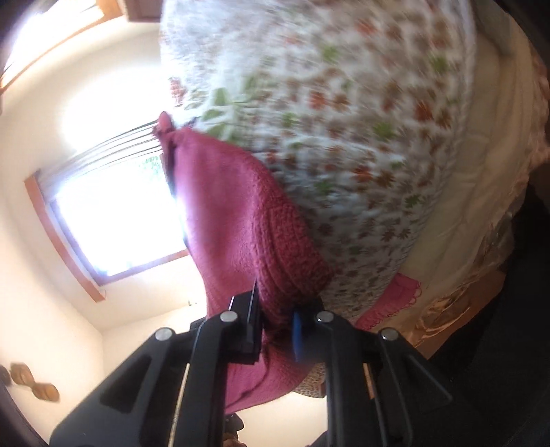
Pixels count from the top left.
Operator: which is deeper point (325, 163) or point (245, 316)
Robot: Ranking point (325, 163) and point (245, 316) by depth, the farther comes out as point (325, 163).
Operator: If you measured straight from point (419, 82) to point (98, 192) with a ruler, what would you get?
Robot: A straight line from point (419, 82) to point (98, 192) would be 267.8 centimeters long.
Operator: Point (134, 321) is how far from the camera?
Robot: The depth at point (134, 321) is 262.8 centimeters.
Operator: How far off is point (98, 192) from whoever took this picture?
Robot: Relative to the camera, point (98, 192) sits at a depth of 172.4 centimeters.
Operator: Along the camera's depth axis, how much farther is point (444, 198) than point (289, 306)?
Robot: From the viewpoint, point (444, 198) is farther than point (289, 306) by approximately 6.4 centimeters.
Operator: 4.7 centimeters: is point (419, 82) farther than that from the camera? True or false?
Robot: True
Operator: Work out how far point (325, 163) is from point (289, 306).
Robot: Between point (325, 163) and point (289, 306), the distance is 9.2 centimeters.
